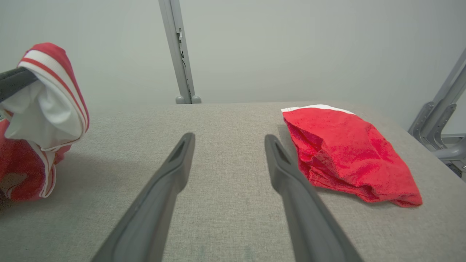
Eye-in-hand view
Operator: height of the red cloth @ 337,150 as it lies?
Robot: About 6.4cm.
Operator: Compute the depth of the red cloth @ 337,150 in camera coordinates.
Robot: About 22.3cm.
